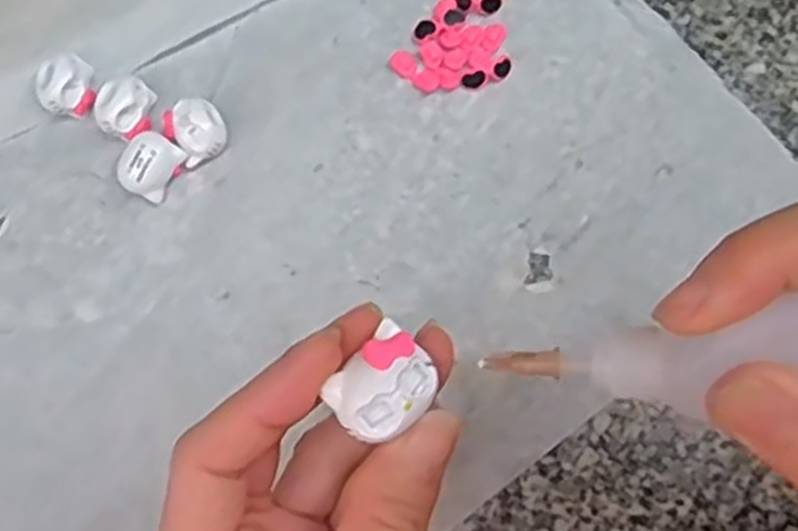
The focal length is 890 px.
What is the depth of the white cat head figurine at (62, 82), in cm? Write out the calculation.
Endpoints: (70, 54), (70, 117)
True size ≈ 2.6 cm
Size in pixels = 117 - 54 = 63 px
Depth = focal length × true size / size in pixels = 890 × 2.6 / 63 = 36.7 cm
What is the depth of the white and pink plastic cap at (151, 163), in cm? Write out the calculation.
Endpoints: (165, 137), (131, 194)
True size ≈ 2.7 cm
Size in pixels = √((165 - 131)² + (194 - 137)²) = 66 px
Depth = focal length × true size / size in pixels = 890 × 2.7 / 66 = 36.4 cm
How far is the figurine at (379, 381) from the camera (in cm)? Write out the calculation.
Endpoints: (421, 347), (346, 431)
True size ≈ 2.6 cm
Size in pixels = √((421 - 346)² + (431 - 347)²) = 113 px
Depth = focal length × true size / size in pixels = 890 × 2.6 / 113 = 20.5 cm
